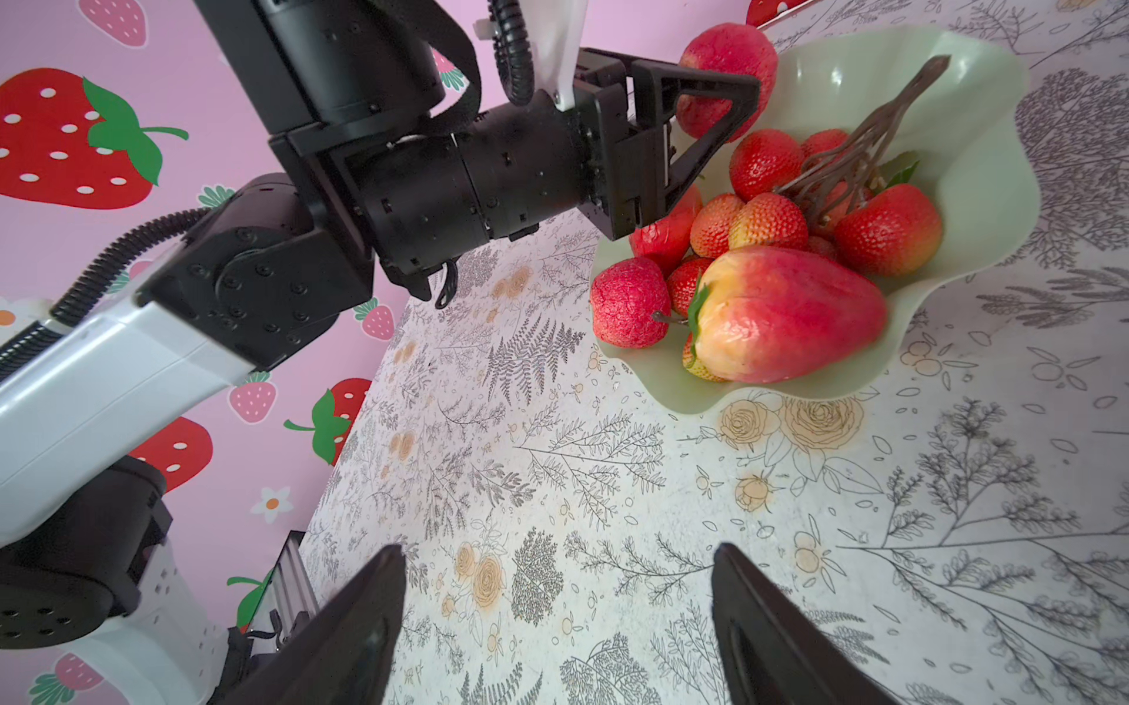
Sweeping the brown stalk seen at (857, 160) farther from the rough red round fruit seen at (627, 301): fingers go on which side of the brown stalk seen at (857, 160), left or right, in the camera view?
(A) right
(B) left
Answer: (B) left
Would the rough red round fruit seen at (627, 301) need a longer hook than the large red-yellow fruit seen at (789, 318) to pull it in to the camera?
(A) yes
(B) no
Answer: (A) yes
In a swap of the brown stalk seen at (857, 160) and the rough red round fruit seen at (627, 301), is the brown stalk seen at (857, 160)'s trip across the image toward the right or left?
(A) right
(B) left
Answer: (B) left
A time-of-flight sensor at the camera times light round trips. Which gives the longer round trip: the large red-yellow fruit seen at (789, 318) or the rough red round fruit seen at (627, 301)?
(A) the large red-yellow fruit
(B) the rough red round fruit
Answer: (B) the rough red round fruit
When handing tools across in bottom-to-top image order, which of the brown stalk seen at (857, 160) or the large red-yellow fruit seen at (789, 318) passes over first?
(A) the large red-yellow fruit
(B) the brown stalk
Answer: (A) the large red-yellow fruit
